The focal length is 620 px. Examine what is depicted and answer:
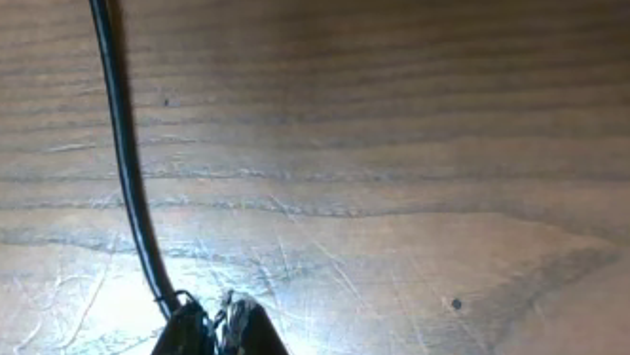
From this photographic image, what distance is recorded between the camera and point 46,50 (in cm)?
16.8

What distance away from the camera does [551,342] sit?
0.188 meters

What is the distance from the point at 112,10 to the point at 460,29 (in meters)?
0.097

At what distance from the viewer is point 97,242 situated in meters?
0.176

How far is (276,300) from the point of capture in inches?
7.16

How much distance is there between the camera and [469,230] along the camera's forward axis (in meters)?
0.183

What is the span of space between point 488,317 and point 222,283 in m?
0.075

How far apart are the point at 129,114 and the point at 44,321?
6.9 cm

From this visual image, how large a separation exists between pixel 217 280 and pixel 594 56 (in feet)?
0.395

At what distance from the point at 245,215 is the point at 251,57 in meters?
0.045

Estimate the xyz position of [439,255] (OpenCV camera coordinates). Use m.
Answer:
(0.033, 0.021, 0.183)

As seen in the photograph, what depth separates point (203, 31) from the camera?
0.170 metres

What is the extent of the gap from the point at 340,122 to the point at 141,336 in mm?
86

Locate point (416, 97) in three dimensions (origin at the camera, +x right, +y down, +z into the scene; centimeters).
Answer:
(2.7, -2.2, 17.7)

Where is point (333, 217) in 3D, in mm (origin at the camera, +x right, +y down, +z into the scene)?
(4, 11, 180)

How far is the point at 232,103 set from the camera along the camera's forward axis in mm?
173

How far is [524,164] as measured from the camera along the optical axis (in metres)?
0.181

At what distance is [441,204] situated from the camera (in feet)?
0.594
